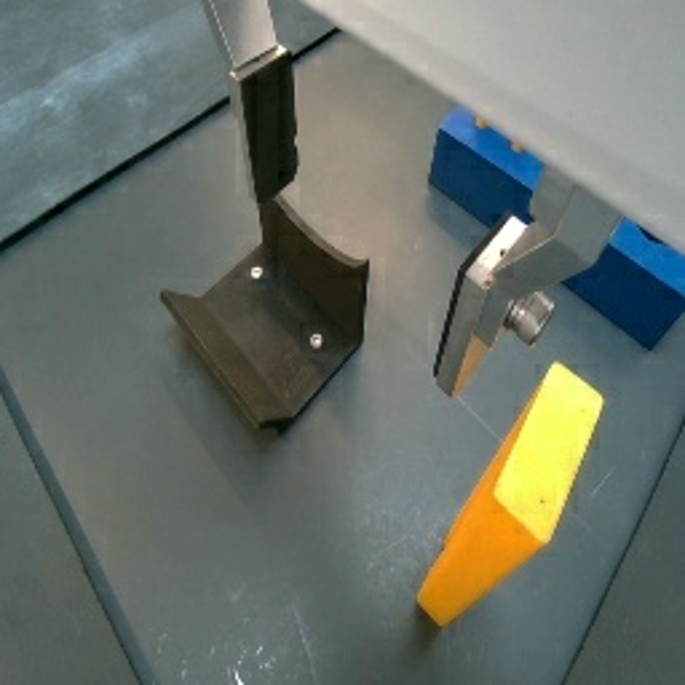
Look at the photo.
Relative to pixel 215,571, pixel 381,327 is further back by 8.2 cm.
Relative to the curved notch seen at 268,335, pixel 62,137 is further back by 6.7 cm.
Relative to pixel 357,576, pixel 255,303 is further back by 8.5 cm.
